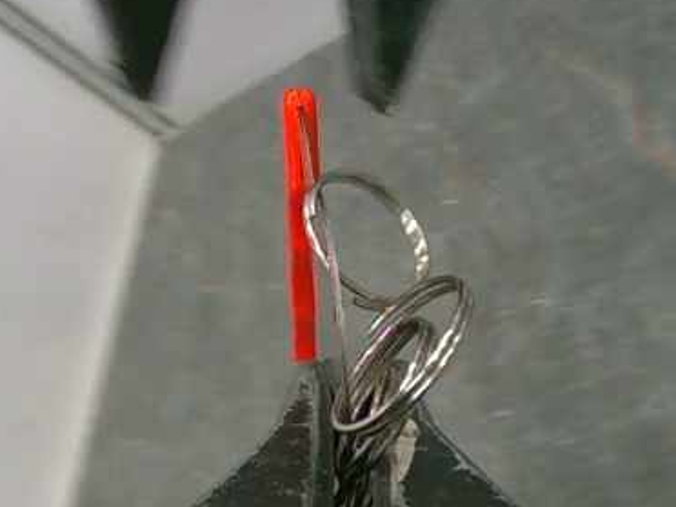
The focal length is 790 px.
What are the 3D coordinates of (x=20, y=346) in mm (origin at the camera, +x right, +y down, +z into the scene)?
(-325, 96, 815)

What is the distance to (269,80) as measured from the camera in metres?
0.908

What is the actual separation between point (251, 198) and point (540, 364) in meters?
0.404

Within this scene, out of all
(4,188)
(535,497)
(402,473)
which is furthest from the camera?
(4,188)

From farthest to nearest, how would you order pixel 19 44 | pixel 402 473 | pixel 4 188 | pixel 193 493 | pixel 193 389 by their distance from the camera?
pixel 19 44, pixel 4 188, pixel 193 389, pixel 193 493, pixel 402 473

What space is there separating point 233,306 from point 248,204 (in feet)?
0.396

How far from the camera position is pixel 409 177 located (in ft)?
2.204

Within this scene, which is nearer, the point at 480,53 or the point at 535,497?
the point at 535,497

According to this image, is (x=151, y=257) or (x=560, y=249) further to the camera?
(x=151, y=257)

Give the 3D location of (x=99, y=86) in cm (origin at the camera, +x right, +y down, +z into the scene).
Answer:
(-29.3, -20.5, 98.4)

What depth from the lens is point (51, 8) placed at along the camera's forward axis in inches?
35.80

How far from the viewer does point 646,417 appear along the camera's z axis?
1.444 ft

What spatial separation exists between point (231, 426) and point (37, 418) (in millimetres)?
252

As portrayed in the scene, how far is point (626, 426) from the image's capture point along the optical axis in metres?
0.445

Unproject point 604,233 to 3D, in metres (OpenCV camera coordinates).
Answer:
(0.177, -0.013, 0.517)

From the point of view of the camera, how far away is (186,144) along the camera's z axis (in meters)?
0.968

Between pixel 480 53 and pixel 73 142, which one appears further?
pixel 73 142

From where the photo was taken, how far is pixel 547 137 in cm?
59.1

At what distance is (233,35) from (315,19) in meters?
0.099

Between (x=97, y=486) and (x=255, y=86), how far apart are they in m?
0.470

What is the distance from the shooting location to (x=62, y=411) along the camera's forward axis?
827 millimetres

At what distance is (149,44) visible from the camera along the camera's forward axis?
0.825 ft

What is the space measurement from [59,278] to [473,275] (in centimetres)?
50.4
